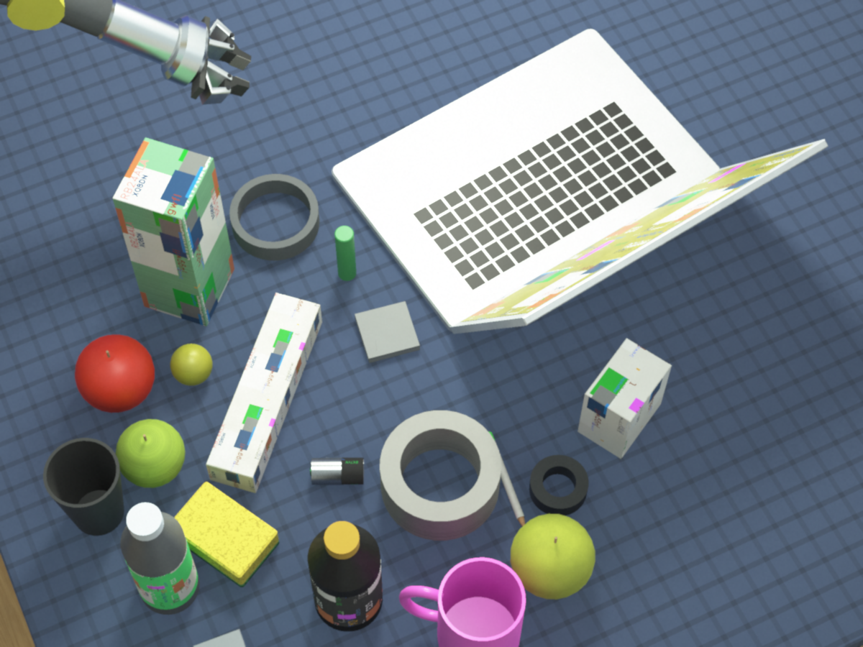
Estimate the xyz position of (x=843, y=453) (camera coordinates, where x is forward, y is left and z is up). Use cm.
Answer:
(163.9, -40.2, -12.7)

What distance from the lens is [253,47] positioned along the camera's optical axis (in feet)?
6.158

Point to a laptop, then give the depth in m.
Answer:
(541, 186), 1.774 m

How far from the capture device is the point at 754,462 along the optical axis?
5.359 feet

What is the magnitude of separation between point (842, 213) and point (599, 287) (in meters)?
0.277

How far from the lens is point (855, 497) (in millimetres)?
1616

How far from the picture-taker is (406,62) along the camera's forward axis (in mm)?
1868

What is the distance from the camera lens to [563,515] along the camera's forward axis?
5.259ft

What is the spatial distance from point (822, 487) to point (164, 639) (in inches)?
25.29

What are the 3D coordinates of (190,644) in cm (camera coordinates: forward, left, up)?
(154.2, 22.1, -29.5)

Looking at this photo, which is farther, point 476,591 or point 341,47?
point 341,47

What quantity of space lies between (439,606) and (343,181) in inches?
20.38

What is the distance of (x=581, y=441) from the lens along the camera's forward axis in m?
1.643

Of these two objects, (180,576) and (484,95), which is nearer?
(180,576)

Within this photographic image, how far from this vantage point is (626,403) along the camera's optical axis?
156.9 centimetres

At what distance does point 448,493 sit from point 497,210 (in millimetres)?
320

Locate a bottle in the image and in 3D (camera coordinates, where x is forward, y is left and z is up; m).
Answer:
(159, 559), at (1.449, 0.235, -0.204)

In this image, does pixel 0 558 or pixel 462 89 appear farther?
pixel 0 558

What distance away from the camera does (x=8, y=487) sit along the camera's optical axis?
161.7 centimetres
